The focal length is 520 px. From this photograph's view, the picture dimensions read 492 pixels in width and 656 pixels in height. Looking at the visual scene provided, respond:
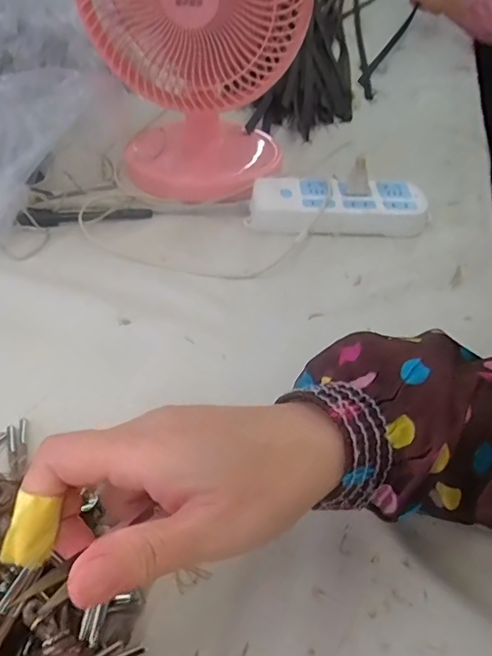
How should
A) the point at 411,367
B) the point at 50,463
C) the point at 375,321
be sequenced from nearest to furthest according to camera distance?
the point at 50,463
the point at 411,367
the point at 375,321

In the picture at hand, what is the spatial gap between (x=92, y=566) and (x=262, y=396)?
0.724ft

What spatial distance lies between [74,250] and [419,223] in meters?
0.348

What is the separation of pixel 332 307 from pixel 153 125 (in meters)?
0.352

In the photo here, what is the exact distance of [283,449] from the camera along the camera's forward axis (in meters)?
0.204

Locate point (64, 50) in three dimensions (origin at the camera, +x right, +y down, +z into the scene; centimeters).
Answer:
(-21.2, -32.4, 60.1)

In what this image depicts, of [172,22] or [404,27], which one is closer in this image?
[172,22]

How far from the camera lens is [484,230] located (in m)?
0.557

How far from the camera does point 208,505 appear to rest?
0.186 m

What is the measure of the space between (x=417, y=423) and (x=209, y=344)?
21.8cm

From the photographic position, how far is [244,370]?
39.4cm

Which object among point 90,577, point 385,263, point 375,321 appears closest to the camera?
point 90,577

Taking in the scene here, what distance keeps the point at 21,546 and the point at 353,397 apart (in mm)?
144

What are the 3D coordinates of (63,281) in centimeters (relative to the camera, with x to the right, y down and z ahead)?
(-16.1, -4.1, 45.3)

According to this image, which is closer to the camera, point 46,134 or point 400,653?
point 400,653

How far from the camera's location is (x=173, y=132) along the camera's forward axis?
0.634 meters

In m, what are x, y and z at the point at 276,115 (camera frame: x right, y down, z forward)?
(0.046, -0.318, 0.774)

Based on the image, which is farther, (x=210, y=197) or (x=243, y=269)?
(x=210, y=197)

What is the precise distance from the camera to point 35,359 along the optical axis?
1.286 feet

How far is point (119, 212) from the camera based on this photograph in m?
0.546

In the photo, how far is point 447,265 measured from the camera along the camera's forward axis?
1.599 ft

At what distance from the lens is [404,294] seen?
469 millimetres

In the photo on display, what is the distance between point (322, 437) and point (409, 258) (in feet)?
1.124
